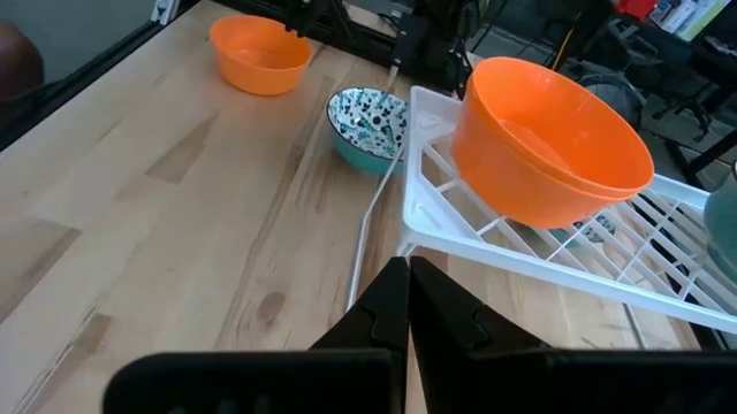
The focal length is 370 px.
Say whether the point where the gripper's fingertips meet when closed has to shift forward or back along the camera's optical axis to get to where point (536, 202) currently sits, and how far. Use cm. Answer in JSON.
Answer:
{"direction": "forward", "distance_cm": 9.5}

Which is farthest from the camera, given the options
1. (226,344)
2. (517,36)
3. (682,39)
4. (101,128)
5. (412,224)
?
(517,36)

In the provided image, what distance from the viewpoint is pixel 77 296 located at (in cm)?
25.9

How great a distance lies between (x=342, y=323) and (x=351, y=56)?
596mm

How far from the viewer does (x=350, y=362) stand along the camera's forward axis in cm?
3.4

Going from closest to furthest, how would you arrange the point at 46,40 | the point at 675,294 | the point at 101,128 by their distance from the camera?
the point at 675,294 < the point at 101,128 < the point at 46,40

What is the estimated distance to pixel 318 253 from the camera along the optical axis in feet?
1.131

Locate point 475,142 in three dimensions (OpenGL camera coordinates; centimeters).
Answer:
(5.7, 3.8, -21.2)

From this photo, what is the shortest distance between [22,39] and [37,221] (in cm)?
25.1

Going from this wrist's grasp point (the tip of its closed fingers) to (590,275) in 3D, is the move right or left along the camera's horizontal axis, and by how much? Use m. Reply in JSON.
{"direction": "right", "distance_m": 0.113}

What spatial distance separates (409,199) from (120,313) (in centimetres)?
22.3

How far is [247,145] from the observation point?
0.403 metres

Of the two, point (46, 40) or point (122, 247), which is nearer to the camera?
point (122, 247)

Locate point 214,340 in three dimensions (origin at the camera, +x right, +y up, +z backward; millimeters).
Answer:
(-117, -96, -269)

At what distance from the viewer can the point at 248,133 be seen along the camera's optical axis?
41.4 centimetres

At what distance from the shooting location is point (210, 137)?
0.393m

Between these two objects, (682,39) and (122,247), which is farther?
(682,39)

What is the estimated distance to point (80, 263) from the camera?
27.3 centimetres

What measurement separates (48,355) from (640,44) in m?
3.824

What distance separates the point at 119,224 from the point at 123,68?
0.221m

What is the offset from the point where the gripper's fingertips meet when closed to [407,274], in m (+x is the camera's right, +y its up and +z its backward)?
(-0.003, 0.003, 0.020)

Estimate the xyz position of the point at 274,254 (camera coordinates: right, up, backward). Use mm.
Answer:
(-89, -40, -329)

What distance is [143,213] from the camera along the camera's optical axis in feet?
1.031

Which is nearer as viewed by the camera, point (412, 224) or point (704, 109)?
point (412, 224)

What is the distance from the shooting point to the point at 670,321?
43.9 centimetres

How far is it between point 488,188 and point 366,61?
17.84 inches

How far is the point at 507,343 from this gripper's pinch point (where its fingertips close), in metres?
0.052
